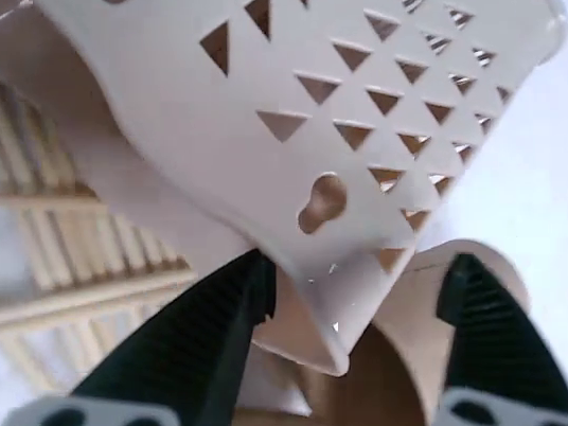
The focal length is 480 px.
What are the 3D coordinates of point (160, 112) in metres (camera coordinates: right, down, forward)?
(-0.028, -0.023, 0.109)

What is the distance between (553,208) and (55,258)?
0.286 m

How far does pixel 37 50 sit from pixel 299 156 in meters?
0.109

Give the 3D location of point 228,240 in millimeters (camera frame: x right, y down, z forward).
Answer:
(-23, 11, 202)

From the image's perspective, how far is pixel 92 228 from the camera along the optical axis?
18.1cm

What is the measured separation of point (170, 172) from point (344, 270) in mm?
55

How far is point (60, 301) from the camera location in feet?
0.584

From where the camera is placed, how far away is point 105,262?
18.4 centimetres

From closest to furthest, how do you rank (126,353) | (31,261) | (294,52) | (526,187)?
(126,353)
(294,52)
(31,261)
(526,187)

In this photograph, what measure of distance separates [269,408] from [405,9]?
6.69 inches

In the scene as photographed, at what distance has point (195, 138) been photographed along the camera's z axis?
0.371 ft

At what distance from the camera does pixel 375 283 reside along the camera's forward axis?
0.139m

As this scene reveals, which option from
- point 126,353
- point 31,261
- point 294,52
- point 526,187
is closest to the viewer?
point 126,353

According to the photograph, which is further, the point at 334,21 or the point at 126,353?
the point at 334,21

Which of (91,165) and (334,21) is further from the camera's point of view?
(91,165)

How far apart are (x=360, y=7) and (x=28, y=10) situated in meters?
0.116

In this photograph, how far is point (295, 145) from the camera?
0.126 metres

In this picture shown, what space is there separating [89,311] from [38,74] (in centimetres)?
8.7

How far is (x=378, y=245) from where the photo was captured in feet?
0.459

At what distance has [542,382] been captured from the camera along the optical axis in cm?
8.4

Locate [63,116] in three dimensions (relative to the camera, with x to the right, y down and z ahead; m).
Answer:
(-0.080, -0.035, 0.174)

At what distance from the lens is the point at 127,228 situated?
18.6 cm

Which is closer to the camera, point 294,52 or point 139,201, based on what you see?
point 294,52
